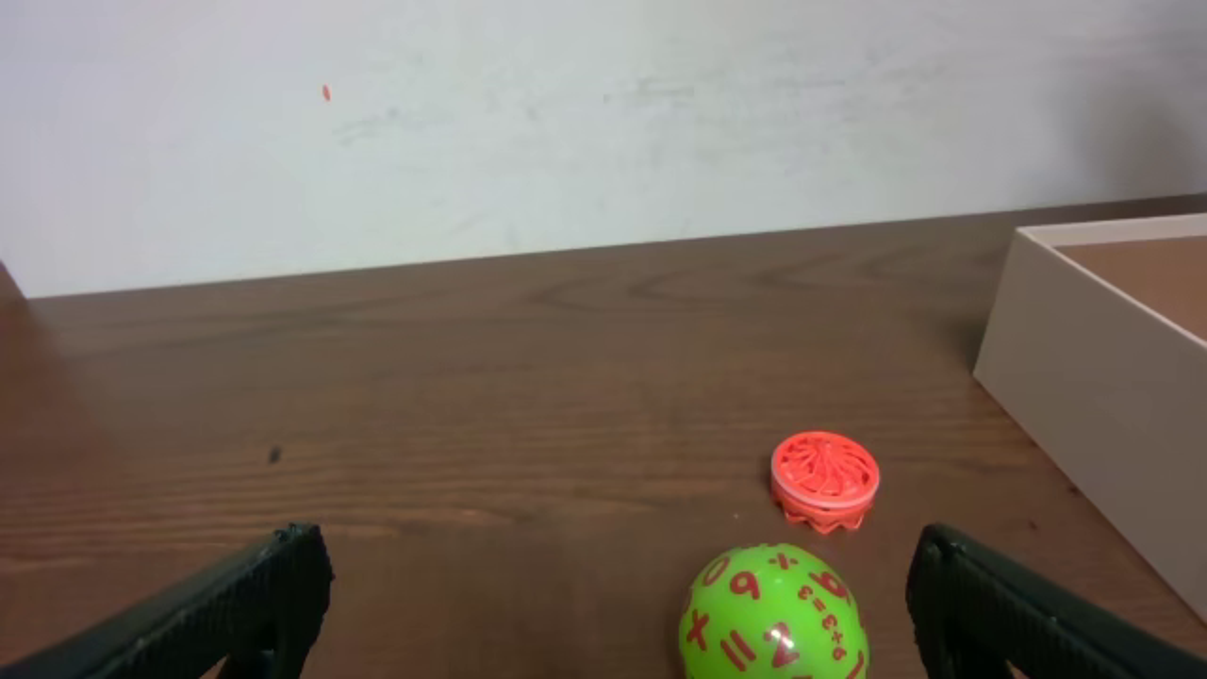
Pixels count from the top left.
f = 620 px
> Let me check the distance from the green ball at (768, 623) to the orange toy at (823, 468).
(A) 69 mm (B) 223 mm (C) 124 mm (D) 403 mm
(C)
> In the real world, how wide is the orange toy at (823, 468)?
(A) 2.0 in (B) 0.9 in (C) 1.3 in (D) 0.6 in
(A)
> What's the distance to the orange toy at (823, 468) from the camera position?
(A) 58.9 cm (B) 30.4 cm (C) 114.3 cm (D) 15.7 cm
(B)
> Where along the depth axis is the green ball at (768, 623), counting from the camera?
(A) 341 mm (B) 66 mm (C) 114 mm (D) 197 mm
(D)
